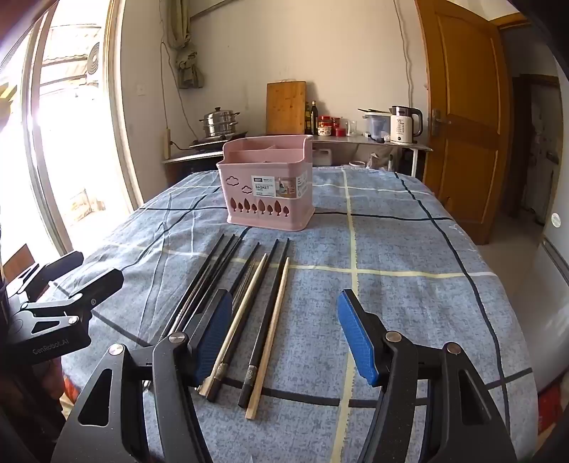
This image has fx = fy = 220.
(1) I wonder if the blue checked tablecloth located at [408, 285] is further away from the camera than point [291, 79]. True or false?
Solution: false
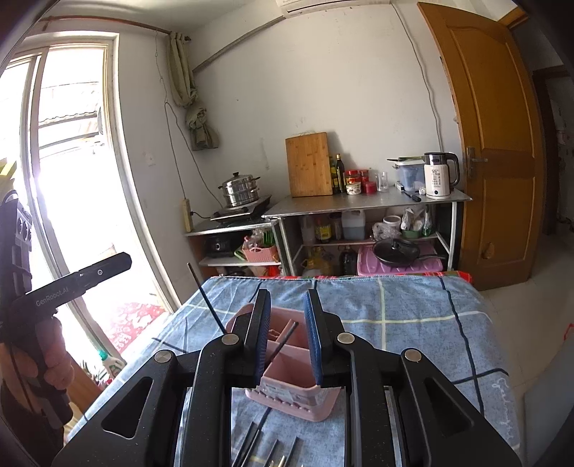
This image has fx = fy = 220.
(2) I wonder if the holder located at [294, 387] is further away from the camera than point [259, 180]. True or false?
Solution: false
